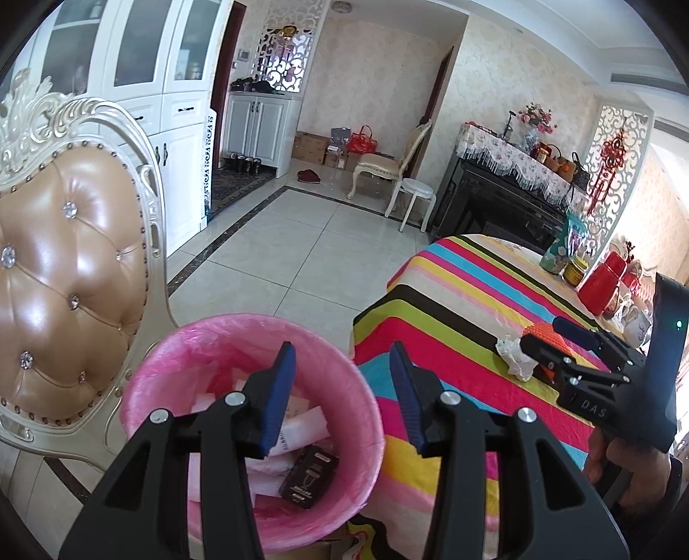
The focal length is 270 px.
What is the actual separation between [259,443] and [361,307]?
4.877ft

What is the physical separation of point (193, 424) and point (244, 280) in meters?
1.50

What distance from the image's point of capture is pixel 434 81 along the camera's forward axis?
2796 millimetres

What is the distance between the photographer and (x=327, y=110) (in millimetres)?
3409

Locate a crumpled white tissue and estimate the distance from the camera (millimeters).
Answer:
(515, 360), 343 millimeters

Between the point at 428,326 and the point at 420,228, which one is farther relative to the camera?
the point at 420,228

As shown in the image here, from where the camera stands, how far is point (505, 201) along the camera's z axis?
6.928ft

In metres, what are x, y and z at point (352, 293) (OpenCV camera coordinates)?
(0.055, 0.059, 1.618)

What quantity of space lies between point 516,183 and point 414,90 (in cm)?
214.2

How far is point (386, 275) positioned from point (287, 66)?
2.67 meters

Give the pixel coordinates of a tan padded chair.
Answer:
(73,267)

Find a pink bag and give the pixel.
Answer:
(172, 349)

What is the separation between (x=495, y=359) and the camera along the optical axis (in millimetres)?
373

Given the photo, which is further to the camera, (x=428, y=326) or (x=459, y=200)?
(x=459, y=200)

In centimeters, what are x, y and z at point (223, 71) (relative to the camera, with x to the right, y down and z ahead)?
(-130.7, -231.3, 197.1)

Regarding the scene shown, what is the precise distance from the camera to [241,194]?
2.32 m

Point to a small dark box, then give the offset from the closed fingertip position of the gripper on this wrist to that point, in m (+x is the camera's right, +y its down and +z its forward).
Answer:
(308,478), offset (-0.042, 0.200, 0.125)

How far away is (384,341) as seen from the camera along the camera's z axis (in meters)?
0.37

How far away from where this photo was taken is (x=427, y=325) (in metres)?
0.40

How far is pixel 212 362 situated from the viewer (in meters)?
0.28

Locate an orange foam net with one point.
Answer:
[545, 334]

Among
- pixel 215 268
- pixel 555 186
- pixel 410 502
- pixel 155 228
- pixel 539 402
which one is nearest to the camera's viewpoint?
pixel 410 502

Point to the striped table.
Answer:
(452, 302)
